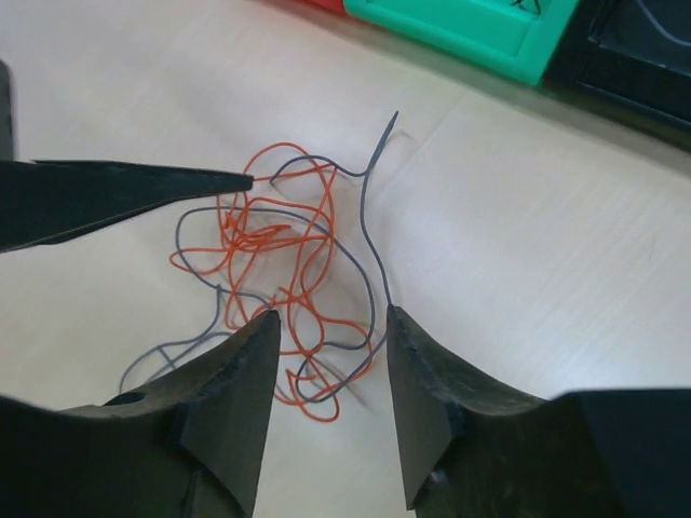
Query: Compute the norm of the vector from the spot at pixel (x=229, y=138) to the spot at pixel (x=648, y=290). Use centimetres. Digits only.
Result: 26
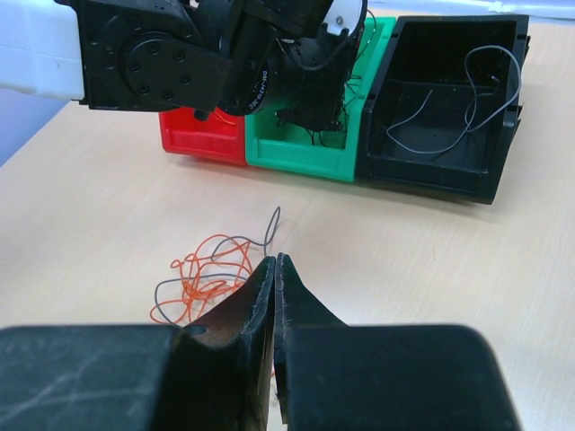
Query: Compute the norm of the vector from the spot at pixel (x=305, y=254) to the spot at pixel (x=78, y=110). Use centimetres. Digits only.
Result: 49
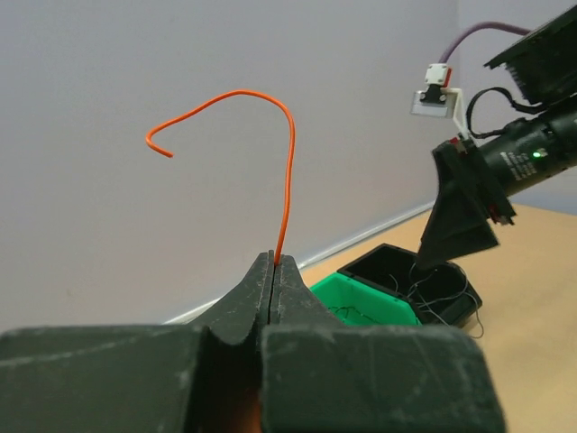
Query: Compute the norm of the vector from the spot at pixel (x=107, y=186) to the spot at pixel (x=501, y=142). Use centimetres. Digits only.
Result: 54
